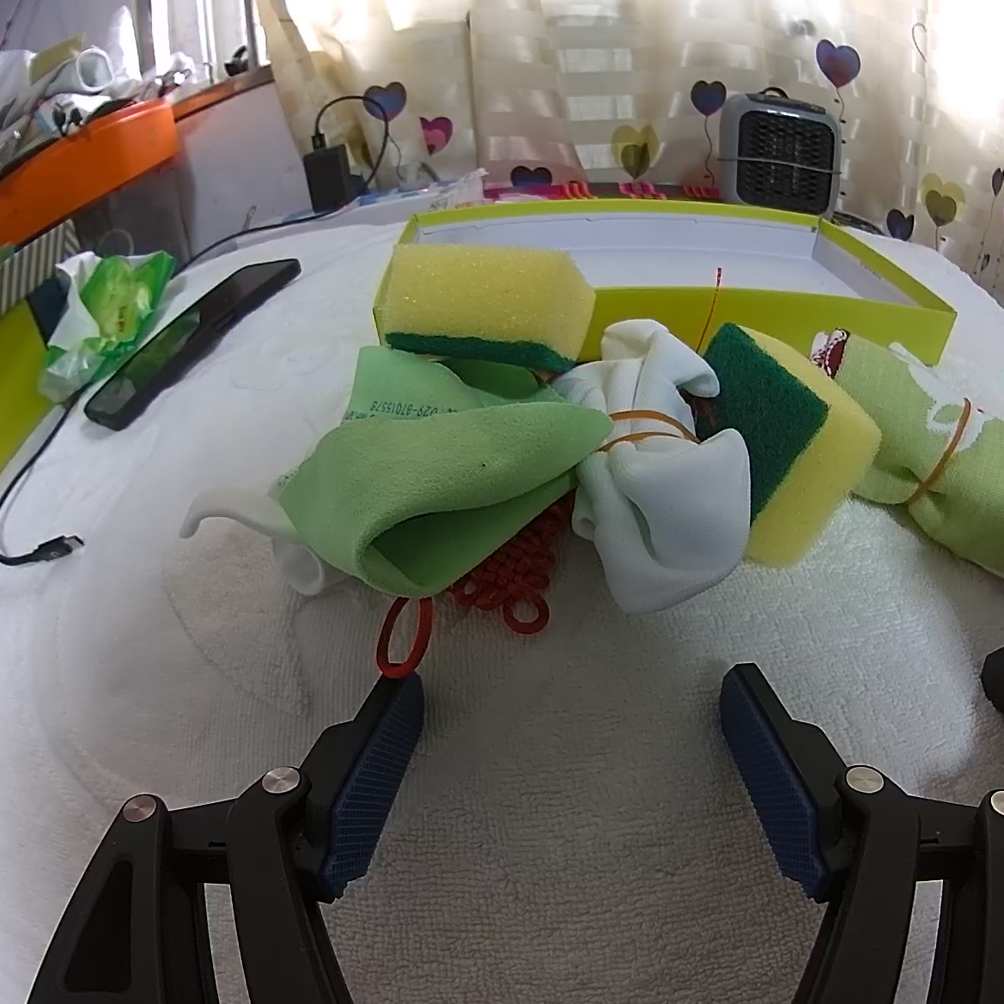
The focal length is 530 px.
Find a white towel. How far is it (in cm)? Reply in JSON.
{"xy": [665, 501], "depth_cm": 10.2}
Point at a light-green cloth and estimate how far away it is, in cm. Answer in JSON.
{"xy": [435, 466], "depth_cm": 9.2}
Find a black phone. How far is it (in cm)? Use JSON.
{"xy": [197, 331], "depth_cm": 23.7}
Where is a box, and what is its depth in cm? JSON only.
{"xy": [794, 276], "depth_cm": 28.4}
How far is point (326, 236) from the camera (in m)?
0.362
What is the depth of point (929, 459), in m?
0.133
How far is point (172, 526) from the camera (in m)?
0.156
